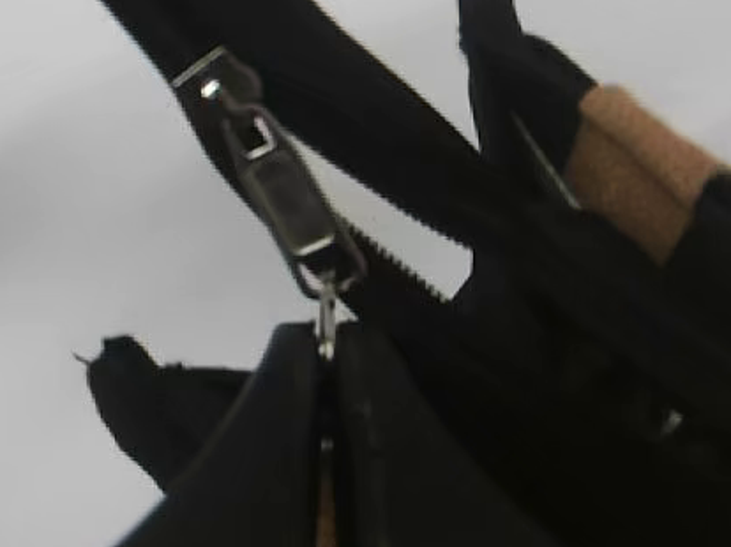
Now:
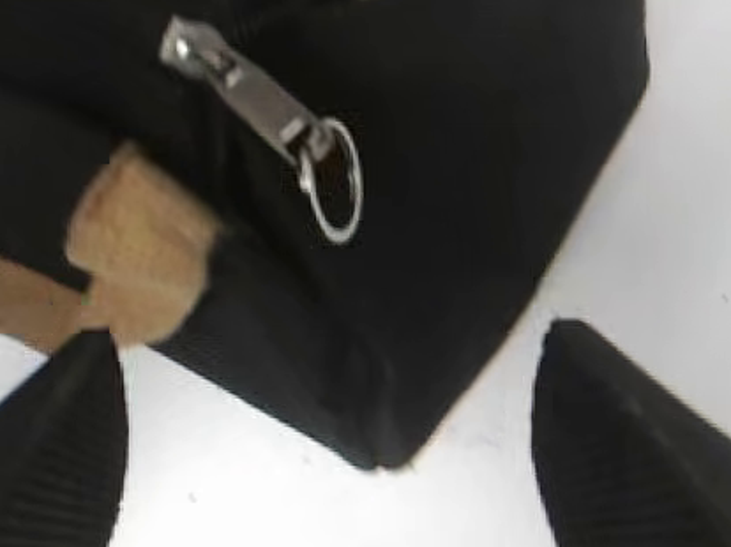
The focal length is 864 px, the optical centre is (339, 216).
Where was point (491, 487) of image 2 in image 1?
out of view
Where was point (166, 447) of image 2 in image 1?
out of view
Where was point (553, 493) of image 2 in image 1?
on the gripper
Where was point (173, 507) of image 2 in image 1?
out of view
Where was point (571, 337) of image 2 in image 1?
on the gripper
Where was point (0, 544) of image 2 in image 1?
on the gripper
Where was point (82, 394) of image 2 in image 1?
on the gripper
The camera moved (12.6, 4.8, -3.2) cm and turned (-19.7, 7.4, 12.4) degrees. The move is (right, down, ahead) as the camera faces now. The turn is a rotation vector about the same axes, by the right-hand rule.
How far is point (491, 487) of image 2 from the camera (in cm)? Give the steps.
Same point in image 1: out of view, so can't triangulate
Depth ≈ 29.3 cm
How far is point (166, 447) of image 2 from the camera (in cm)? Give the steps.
Same point in image 1: out of view, so can't triangulate
Depth ≈ 31.7 cm
